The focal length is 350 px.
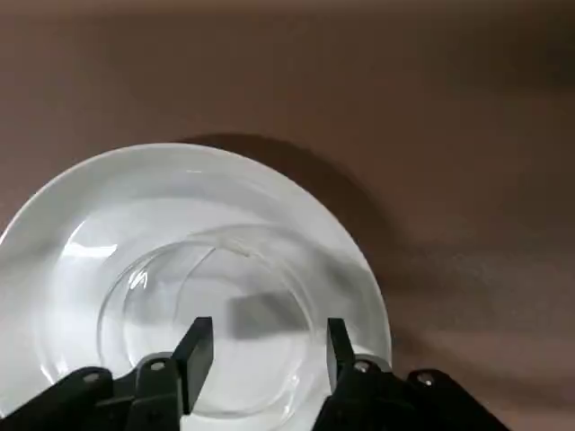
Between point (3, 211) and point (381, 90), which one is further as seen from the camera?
point (3, 211)

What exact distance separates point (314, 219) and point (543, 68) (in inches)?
4.47

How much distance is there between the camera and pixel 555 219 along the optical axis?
15.1 cm

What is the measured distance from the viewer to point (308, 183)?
158mm

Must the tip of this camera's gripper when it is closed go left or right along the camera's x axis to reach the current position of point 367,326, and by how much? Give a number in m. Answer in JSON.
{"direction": "right", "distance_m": 0.042}

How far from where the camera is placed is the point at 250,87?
0.503ft

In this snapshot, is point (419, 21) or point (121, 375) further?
point (121, 375)

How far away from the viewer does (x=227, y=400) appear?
0.174 metres

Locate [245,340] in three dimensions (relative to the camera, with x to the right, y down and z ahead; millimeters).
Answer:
(-21, 58, 168)

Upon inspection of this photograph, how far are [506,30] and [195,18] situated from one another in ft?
0.429

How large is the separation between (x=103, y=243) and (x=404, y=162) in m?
0.145

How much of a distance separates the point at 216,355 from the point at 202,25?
15.3cm

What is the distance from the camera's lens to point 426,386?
95mm

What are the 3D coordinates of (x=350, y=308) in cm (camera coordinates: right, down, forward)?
(2.7, 3.9, 15.3)

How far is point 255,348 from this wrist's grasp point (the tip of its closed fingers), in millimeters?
18

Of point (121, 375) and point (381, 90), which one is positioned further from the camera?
point (121, 375)

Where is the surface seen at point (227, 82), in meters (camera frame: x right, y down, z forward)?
(-0.027, -0.061, 0.154)

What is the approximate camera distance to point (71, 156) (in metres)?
0.164

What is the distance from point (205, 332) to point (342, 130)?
4.02 inches

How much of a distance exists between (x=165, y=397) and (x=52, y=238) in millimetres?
117

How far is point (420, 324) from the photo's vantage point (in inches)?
6.41

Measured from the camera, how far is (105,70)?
6.18 inches

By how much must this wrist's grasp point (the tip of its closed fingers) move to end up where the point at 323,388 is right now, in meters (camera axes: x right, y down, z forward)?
(0.025, 0.029, 0.008)

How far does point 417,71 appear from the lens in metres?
0.147

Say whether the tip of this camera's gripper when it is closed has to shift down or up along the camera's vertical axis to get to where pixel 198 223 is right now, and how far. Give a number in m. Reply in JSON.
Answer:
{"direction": "up", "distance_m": 0.049}
